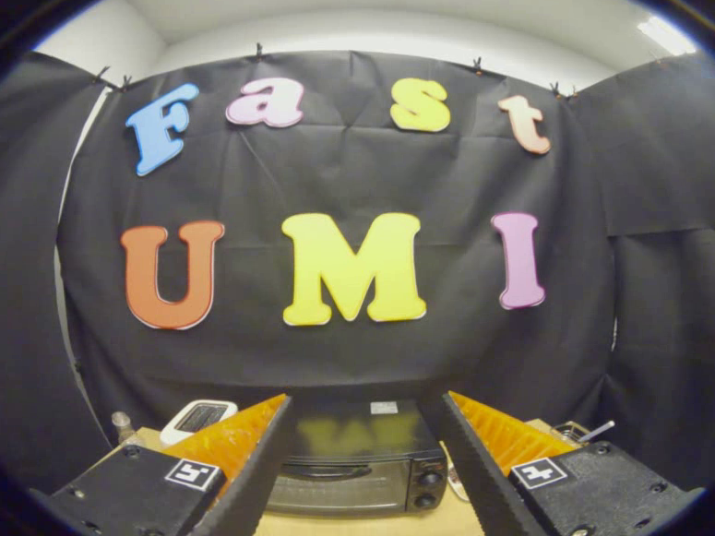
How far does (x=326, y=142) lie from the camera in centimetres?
75.0

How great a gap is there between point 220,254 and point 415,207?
0.519 m

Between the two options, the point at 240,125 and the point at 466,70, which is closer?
the point at 240,125

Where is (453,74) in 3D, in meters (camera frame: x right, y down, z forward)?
(0.348, -0.852, 0.842)

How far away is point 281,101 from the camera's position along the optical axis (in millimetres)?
737

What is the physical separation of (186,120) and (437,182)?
79.3 cm

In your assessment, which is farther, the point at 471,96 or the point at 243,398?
the point at 471,96

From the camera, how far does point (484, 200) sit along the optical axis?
779mm

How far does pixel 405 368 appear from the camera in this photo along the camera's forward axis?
693 millimetres

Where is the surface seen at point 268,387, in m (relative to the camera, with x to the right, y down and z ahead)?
(-0.223, 0.330, 0.650)

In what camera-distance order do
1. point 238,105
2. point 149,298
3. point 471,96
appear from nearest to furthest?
point 149,298 → point 238,105 → point 471,96

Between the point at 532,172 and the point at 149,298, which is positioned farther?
the point at 532,172

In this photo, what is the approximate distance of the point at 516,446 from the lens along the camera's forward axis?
77 millimetres

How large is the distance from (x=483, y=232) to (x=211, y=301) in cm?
74.1

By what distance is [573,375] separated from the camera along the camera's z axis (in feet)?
2.384

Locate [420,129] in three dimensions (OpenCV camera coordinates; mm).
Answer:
(183, -481, 790)

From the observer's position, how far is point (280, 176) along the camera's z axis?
726 mm

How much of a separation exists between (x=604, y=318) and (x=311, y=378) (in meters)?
0.979

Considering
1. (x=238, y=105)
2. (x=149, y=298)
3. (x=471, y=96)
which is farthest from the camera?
(x=471, y=96)

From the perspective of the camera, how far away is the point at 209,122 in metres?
0.700

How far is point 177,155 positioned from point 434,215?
0.761m

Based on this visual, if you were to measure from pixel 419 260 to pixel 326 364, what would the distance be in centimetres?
37.7

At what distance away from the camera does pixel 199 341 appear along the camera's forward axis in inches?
25.38
